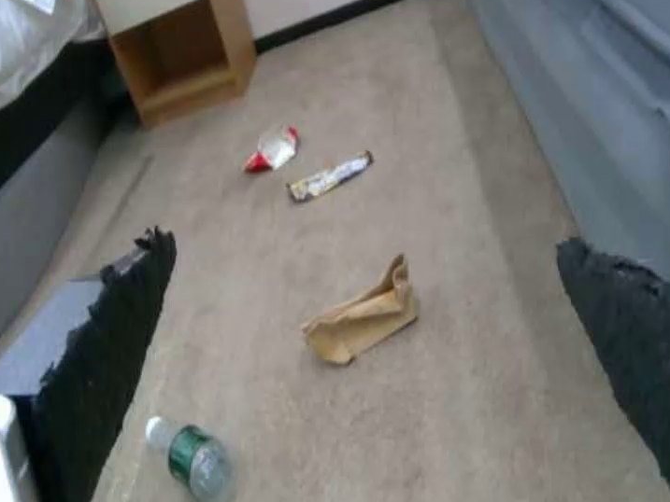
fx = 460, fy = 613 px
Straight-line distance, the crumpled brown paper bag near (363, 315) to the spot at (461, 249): 21 centimetres.
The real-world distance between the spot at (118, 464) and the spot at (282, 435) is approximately 28 centimetres.
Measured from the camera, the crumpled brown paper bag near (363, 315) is 70 centimetres away.
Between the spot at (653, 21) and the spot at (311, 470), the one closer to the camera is the spot at (653, 21).
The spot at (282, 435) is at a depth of 65 centimetres.
